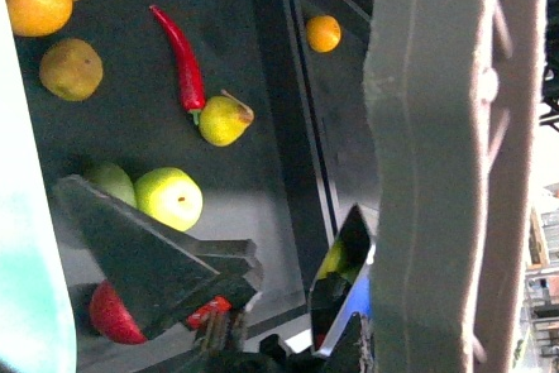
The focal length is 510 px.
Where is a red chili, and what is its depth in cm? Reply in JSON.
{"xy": [180, 48], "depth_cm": 69.8}
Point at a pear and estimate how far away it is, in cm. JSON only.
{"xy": [227, 119], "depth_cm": 71.5}
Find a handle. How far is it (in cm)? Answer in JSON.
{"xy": [442, 206], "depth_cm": 5.2}
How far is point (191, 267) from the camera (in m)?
0.19
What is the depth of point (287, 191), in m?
0.91
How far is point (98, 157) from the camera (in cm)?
56.3
